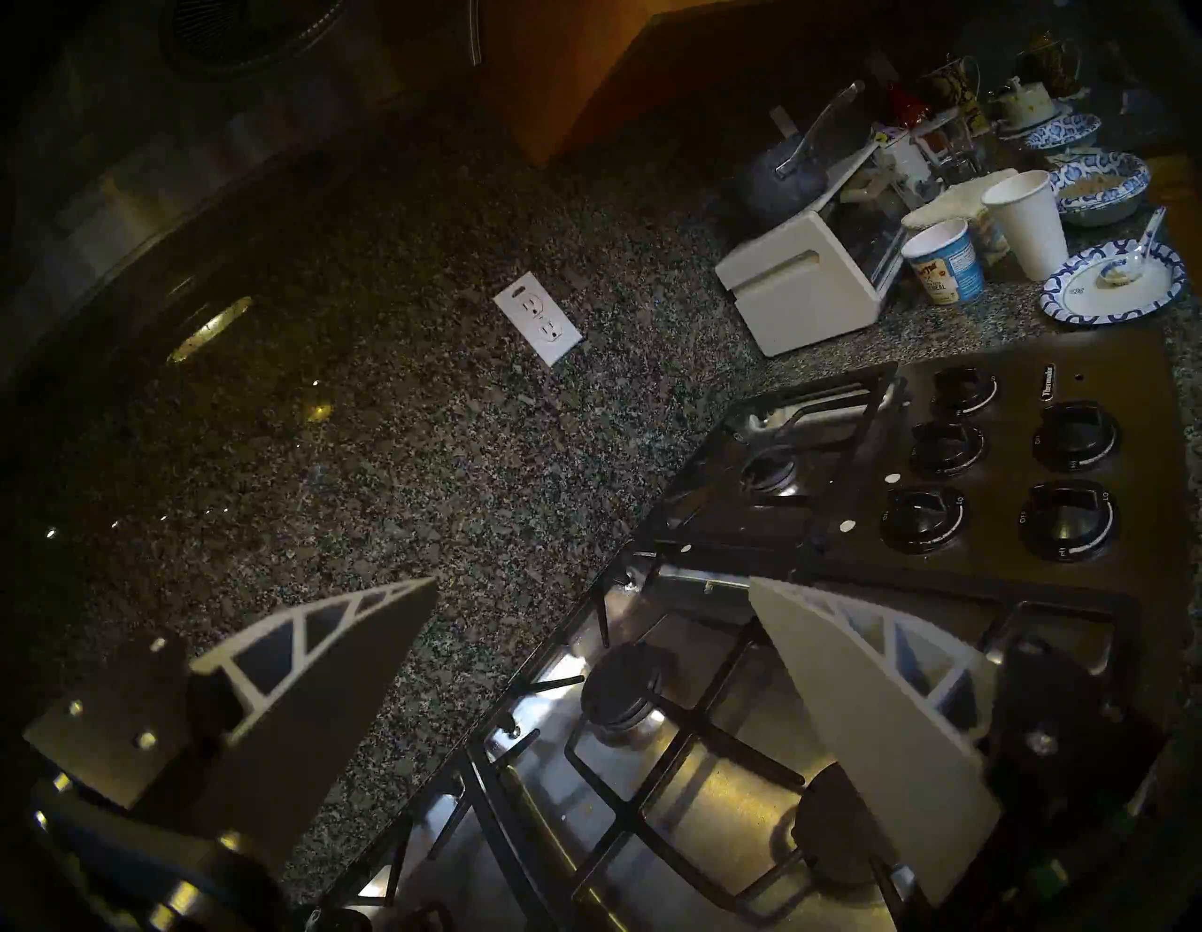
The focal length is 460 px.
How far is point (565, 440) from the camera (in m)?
0.601
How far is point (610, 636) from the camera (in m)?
0.446
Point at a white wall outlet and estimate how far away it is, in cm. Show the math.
Location: (537, 316)
Opposite edges: (510, 284), (566, 353)
Apparent size = sqrt((566 - 510)**2 + (353 - 284)**2) = 89 px
Real size ~ 11.4 cm
Depth = focal length * real size / apparent size = 460 * 11.4 / 89 = 58.9 cm
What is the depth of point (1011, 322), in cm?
40.7
